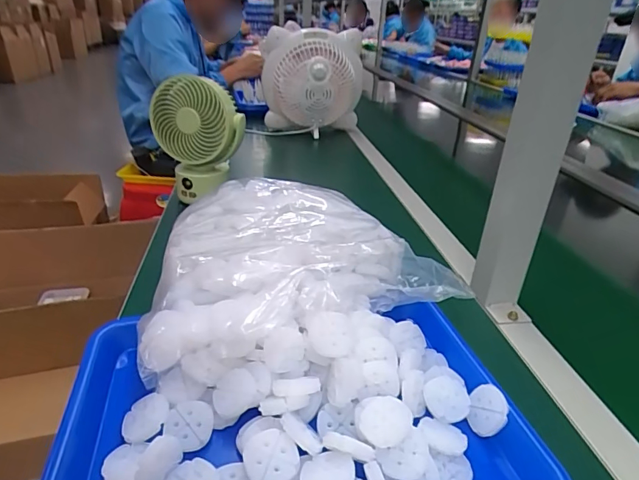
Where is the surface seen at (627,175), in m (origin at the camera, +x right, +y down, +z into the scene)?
(1.321, -0.278, 1.850)

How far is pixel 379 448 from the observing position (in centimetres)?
29.8

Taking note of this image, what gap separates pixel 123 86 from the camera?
1419 mm

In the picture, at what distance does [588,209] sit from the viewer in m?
1.965

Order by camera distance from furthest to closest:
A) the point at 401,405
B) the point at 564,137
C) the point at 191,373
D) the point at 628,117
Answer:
the point at 628,117, the point at 564,137, the point at 191,373, the point at 401,405

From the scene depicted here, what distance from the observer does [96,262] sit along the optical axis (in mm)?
1136

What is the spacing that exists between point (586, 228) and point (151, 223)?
6.438 feet

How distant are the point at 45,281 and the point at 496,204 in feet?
3.783

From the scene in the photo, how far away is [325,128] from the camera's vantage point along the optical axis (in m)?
1.132

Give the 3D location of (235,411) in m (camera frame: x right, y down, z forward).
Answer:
(-0.065, 0.132, 0.332)

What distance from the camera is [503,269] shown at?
47.5cm

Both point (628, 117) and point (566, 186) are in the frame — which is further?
point (566, 186)

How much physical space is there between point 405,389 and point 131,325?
0.251 meters

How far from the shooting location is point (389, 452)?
0.972 feet

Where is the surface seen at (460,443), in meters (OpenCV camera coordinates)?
(0.104, 0.150, 0.318)

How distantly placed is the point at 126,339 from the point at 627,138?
165.5cm

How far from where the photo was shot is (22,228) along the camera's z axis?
1115 millimetres

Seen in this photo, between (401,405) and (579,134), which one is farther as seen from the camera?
(579,134)

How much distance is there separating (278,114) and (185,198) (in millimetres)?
513

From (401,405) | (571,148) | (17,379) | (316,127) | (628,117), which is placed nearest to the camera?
(401,405)

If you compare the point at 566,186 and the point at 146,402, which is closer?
the point at 146,402

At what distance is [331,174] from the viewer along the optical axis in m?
1.002

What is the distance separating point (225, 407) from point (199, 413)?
0.020 metres
